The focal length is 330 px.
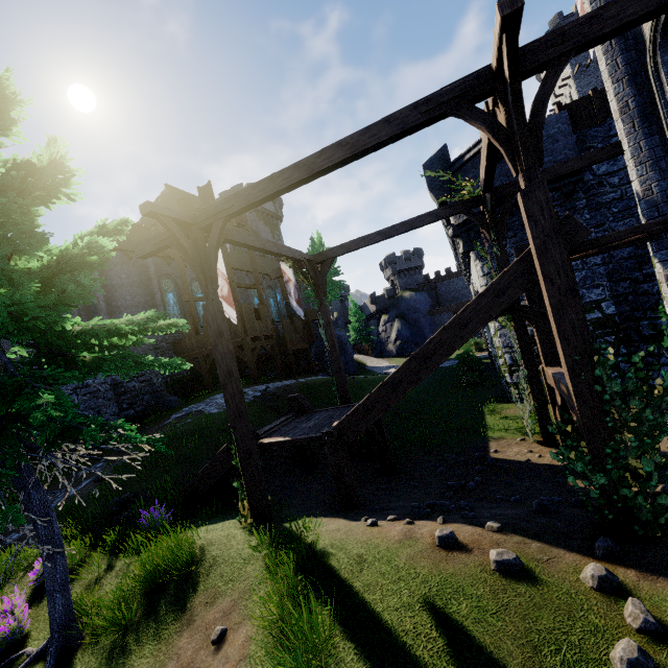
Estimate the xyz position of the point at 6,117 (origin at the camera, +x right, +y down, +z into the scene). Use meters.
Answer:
(-5.10, -3.38, 5.21)

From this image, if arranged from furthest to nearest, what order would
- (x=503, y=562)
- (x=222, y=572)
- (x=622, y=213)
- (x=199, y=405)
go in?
(x=199, y=405) > (x=622, y=213) > (x=222, y=572) > (x=503, y=562)

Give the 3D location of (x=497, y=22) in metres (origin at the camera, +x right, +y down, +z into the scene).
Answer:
(1.94, -3.69, 3.96)

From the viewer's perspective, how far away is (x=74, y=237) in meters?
6.02

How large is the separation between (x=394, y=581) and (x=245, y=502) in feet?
12.5

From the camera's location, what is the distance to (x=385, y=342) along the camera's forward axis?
56562mm

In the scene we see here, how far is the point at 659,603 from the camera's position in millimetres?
3465

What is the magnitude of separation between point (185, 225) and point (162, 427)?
38.4 feet

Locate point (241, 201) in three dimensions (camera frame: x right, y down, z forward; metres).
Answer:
(-1.82, -2.61, 6.60)

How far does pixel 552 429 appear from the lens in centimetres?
527

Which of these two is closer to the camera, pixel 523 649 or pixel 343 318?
pixel 523 649

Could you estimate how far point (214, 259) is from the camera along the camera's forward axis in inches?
276

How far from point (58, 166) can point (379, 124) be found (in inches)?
201

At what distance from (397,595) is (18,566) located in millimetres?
9787

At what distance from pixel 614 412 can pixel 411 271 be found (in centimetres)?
5805

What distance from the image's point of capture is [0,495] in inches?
145

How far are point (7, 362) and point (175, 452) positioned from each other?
26.4 ft

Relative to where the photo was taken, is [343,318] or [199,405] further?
[343,318]

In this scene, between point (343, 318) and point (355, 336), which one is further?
point (343, 318)

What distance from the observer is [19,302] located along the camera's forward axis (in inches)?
157

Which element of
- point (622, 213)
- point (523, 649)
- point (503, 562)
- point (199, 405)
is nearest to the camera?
point (523, 649)

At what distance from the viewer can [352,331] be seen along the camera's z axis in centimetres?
5734

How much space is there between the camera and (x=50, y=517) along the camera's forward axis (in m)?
5.51
